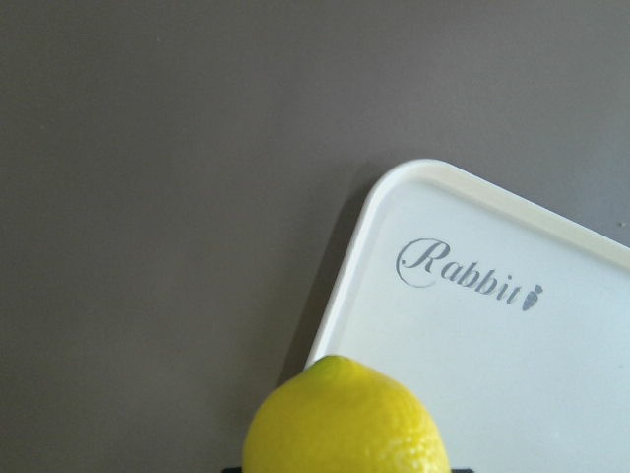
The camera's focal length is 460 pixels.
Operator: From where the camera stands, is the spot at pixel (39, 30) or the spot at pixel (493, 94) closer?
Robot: the spot at pixel (39, 30)
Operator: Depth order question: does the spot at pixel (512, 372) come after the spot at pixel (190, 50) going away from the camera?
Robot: yes
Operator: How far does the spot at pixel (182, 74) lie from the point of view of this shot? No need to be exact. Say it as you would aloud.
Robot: eight inches
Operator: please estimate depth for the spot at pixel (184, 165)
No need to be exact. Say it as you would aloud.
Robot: eight inches
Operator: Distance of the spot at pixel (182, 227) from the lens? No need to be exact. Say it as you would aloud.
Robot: eight inches
